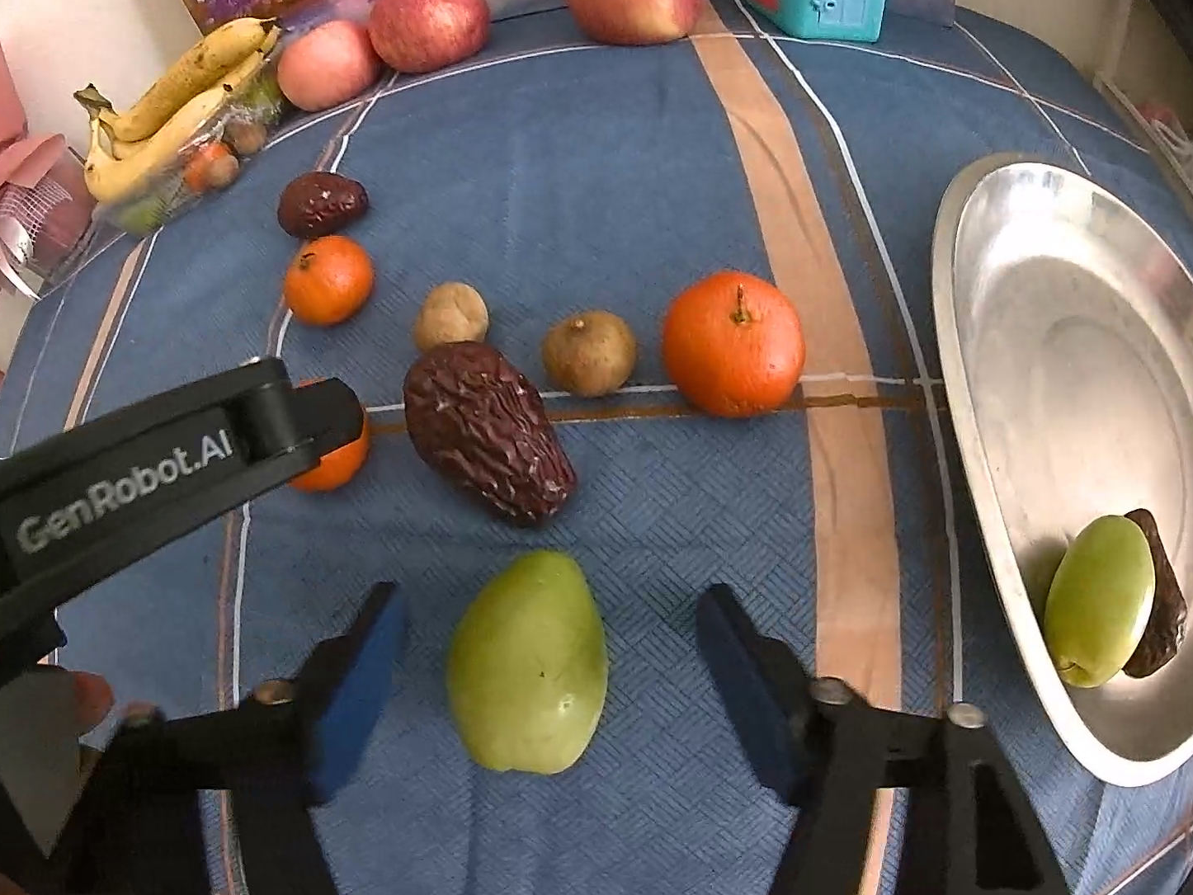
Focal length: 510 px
- With the green fruit near column 525, row 672 as the fixed target, is the dark brown date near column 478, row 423 moved down or up in the image?
- Down
- Would the dark brown date be narrow enough for fingers opened to 50 millimetres? (Y/N)
- Y
